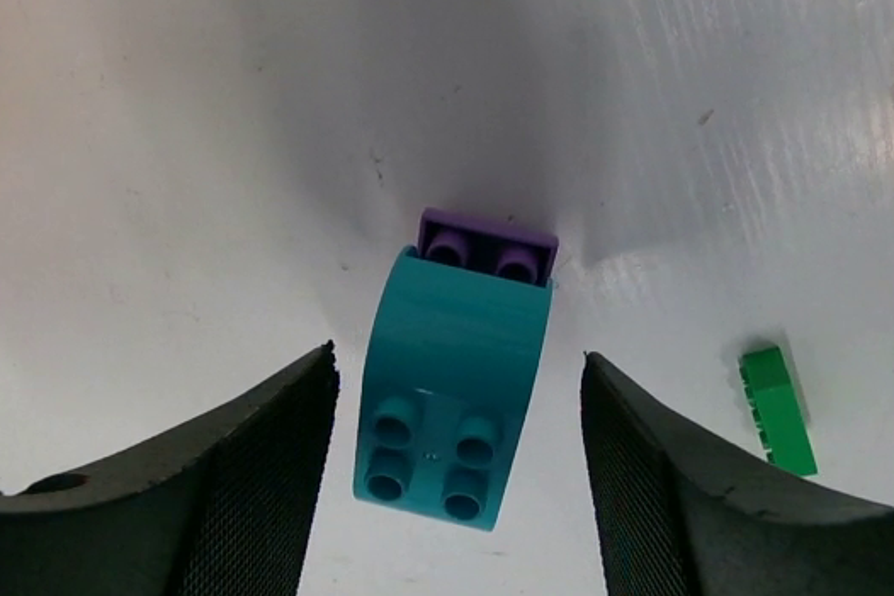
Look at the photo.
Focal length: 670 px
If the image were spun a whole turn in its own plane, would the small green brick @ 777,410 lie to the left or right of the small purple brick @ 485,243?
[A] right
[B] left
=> A
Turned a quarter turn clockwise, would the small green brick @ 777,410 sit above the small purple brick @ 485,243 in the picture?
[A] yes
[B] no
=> B
